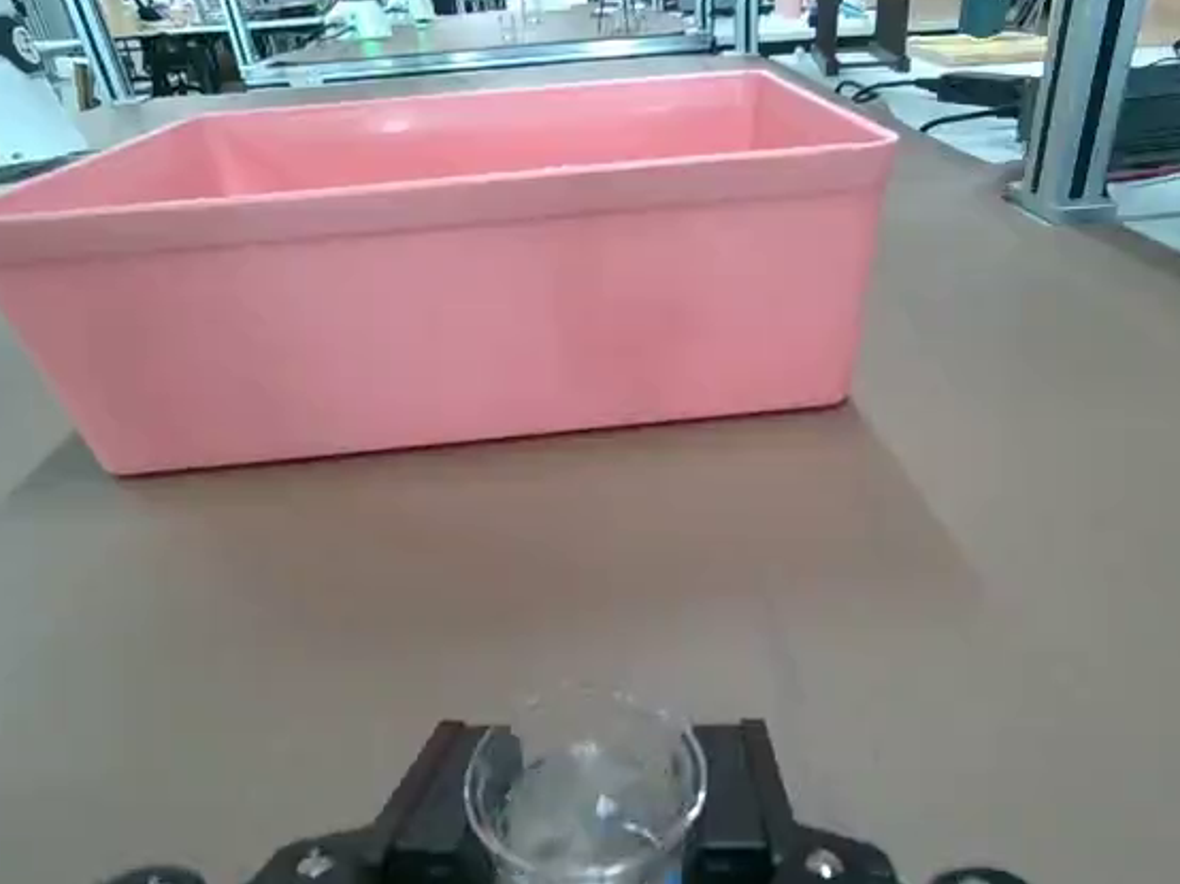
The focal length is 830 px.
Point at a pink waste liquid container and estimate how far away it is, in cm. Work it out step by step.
Position in the image: (454, 303)
Edges: (2, 308), (877, 231)
Size in pixels = √((877 - 2)² + (308 - 231)²) = 878 px
True size ≈ 30.0 cm
Depth = focal length · true size / size in pixels = 830 · 30.0 / 878 = 28.4 cm
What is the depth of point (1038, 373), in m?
0.35
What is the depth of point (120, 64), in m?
1.46
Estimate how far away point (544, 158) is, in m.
0.48
